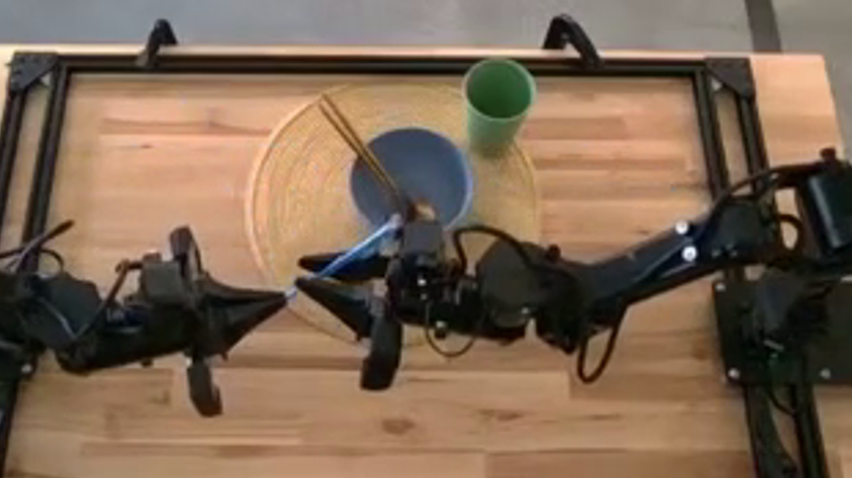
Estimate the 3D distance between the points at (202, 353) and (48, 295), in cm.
14.9
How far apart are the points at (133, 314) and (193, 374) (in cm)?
8.8
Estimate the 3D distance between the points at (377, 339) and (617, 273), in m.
0.220
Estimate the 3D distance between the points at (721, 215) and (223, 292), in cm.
44.4
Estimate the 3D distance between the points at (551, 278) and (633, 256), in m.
0.085
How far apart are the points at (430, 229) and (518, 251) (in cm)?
7.8
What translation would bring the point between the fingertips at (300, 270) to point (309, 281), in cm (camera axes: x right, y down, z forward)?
0.9, 0.9, -1.5
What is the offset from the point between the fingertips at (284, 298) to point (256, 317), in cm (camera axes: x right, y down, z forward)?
-2.5, 1.8, -0.7
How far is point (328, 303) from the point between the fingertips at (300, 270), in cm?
4.0
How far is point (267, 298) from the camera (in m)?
0.832
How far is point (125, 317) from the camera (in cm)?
80.7
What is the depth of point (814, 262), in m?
0.675
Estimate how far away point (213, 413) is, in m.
0.791
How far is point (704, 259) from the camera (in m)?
0.709
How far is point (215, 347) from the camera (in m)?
0.814
